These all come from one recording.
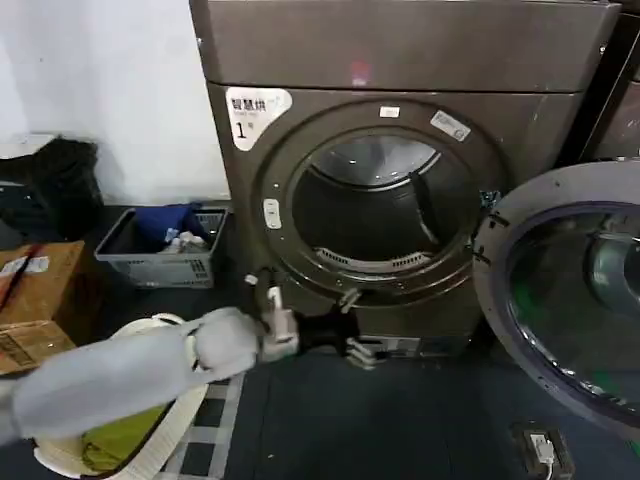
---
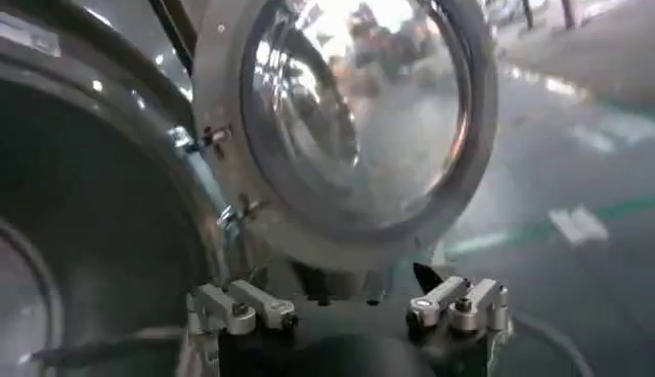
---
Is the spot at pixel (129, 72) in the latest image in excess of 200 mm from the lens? Yes
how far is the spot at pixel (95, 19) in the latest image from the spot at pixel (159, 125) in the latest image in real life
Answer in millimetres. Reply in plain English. About 121 mm apart.
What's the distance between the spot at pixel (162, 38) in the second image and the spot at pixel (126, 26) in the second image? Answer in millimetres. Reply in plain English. Estimated: 66 mm.
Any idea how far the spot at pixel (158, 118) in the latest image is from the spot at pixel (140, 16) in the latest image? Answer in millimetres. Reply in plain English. Approximately 167 mm.
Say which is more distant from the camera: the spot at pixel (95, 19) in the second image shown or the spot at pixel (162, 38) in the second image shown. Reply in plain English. I'd go with the spot at pixel (162, 38) in the second image shown.
